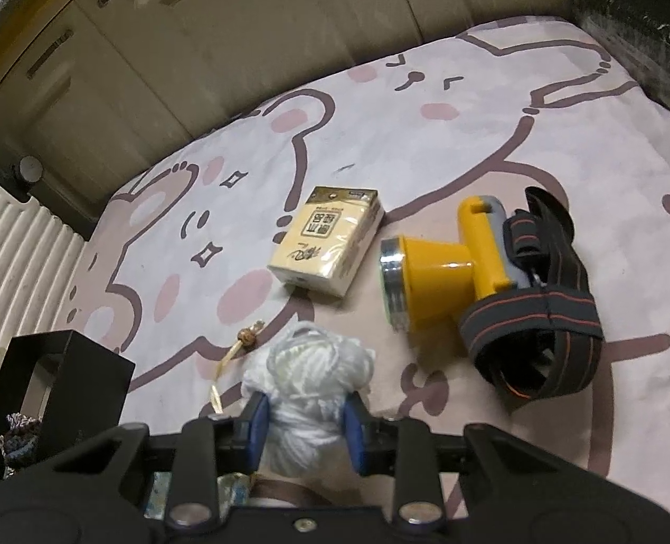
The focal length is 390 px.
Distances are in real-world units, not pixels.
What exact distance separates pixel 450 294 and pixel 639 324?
111mm

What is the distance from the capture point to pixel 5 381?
320 mm

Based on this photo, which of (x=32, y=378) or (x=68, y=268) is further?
(x=68, y=268)

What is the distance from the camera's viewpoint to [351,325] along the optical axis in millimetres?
237

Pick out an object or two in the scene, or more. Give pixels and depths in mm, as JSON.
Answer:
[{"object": "yellow headlamp", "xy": [437, 275], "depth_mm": 177}, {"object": "black open box", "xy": [57, 402], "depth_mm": 228}, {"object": "black strap", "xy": [543, 318], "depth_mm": 136}, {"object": "cream tissue pack", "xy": [327, 249], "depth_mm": 245}]

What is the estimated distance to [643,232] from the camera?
18.7 centimetres

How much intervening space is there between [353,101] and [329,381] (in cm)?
34.2

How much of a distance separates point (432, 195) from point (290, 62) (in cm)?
30.3

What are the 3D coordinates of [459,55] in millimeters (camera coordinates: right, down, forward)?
(138, -238, 366)

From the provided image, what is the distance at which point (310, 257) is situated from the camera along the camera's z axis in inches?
9.66

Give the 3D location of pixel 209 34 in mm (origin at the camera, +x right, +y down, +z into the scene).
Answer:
(-149, -301, 406)

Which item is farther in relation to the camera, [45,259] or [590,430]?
[45,259]

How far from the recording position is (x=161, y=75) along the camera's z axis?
0.445 metres

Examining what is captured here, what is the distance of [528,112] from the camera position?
0.282 m

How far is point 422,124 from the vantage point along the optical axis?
0.325m

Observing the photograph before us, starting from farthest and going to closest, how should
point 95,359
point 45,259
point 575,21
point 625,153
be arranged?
point 45,259, point 575,21, point 95,359, point 625,153

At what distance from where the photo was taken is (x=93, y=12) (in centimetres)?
34.8

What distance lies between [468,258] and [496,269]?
1.8cm
